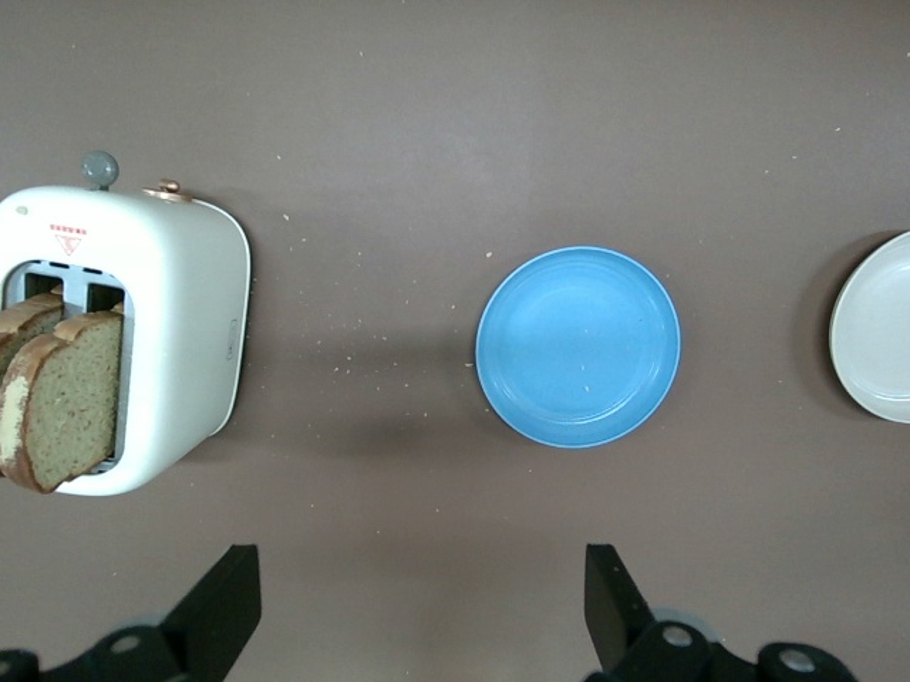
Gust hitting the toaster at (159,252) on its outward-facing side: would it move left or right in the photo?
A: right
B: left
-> A
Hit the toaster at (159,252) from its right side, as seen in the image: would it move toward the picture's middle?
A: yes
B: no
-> B
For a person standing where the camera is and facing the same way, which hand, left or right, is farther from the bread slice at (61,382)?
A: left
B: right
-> B
